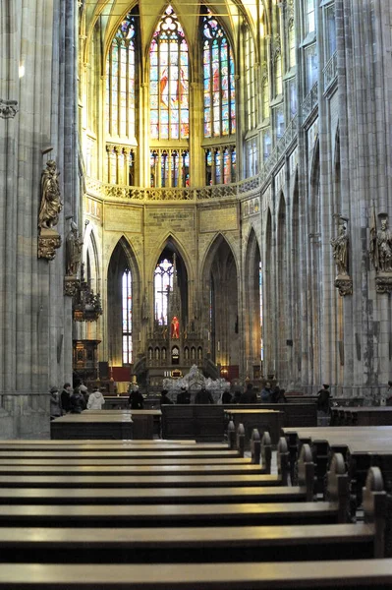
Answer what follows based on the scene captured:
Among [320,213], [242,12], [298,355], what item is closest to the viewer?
[320,213]

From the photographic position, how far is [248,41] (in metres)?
51.0

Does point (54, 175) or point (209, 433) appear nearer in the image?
point (54, 175)

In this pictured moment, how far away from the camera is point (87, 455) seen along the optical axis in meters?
7.93

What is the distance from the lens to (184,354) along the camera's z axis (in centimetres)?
4544

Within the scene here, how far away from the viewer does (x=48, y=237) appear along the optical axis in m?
18.7

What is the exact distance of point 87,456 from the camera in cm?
788

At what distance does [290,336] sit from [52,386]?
1825 centimetres

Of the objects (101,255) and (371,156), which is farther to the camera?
(101,255)

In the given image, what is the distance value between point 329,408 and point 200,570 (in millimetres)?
21623

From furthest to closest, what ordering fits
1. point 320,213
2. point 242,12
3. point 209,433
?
point 242,12, point 320,213, point 209,433

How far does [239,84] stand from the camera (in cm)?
5141

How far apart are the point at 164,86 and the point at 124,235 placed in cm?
958

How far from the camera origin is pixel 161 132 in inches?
2089

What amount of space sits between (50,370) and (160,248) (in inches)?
1127

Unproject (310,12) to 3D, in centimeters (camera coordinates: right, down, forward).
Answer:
(461, -1133, 3700)

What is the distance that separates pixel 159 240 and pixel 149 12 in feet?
43.5

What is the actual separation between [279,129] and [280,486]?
3938 cm

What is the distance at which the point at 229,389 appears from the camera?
123 feet

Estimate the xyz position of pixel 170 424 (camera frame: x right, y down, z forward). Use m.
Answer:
(-0.67, 3.36, 24.02)

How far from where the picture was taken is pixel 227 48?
174 feet

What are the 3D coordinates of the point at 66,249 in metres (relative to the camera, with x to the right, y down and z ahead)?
(-3.70, -1.30, 26.33)

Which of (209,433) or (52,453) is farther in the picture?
(209,433)
